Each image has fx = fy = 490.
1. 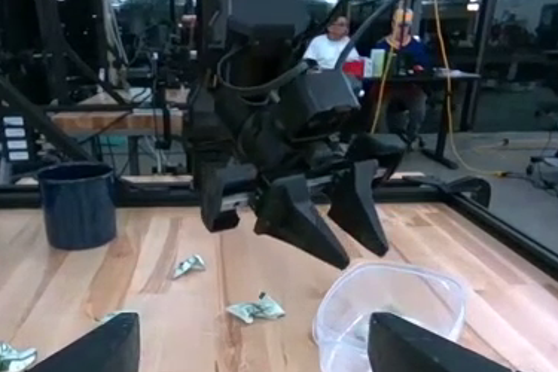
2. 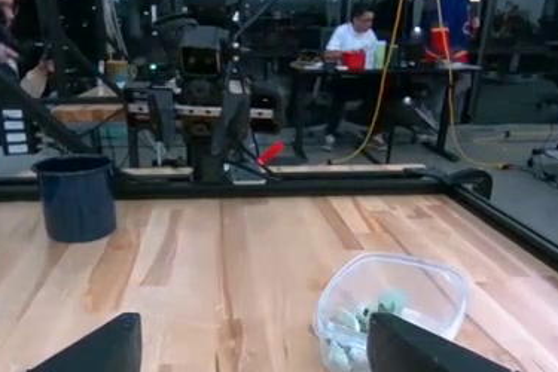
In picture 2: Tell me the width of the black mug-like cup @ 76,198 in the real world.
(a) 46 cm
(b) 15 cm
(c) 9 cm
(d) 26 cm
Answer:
c
